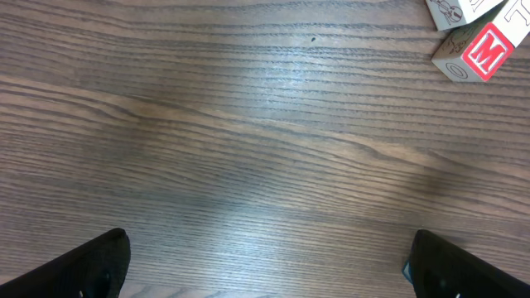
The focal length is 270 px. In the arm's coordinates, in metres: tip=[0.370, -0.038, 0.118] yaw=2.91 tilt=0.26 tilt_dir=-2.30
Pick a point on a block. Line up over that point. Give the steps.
Block: at (453, 12)
Spot straight below the gripper: (244, 156)
Offset right in the picture ≈ 0.146 m
Offset up in the picture ≈ 0.108 m
Picture right, in the arm's axes = (cos(yaw), sin(yaw)) = (cos(2.91), sin(2.91)) = (-0.973, 0.230)
Picture up, in the arm's axes = (-sin(yaw), cos(yaw)) = (-0.230, -0.973)
Move = offset right · picture right + offset up · picture up = 0.146 · (-0.973, 0.230) + 0.108 · (-0.230, -0.973) = (-0.167, -0.072) m
Goal = tip + move = (0.370, -0.038) + (-0.167, -0.072) = (0.203, -0.110) m
Distance to move = √((-0.167)² + (-0.072)²) = 0.182 m
Lined up already (within 0.02 m)? 0.182 ≥ 0.02, so no
